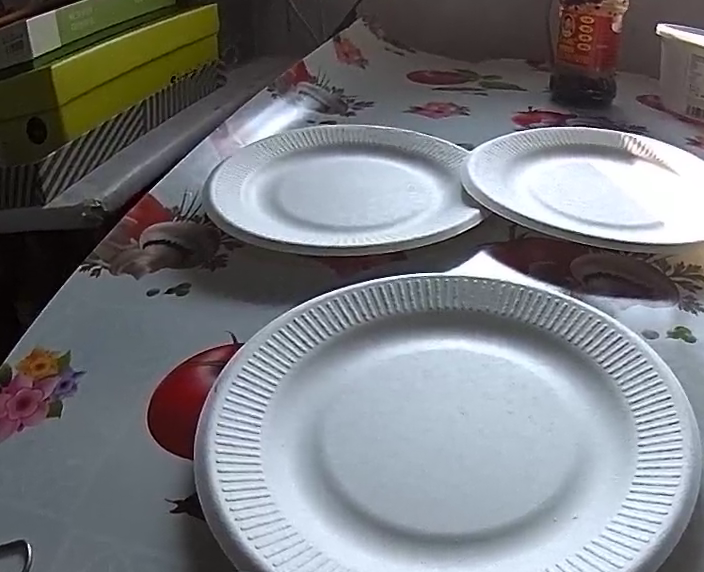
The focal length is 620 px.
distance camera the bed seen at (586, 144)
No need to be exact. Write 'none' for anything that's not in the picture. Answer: none
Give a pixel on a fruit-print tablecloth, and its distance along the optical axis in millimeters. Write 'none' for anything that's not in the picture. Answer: (101, 469), 217 millimetres
